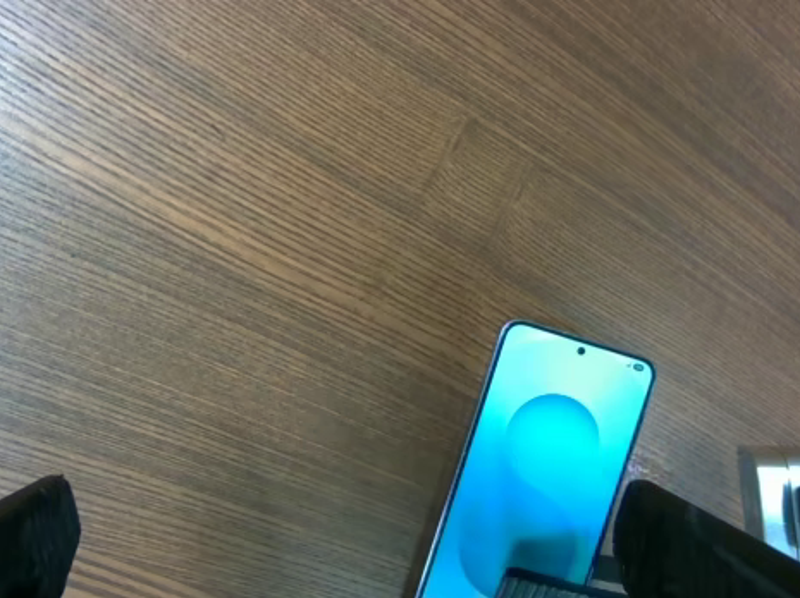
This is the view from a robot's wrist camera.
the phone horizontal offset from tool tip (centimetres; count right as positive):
9.0
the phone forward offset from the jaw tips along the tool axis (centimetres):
13.2
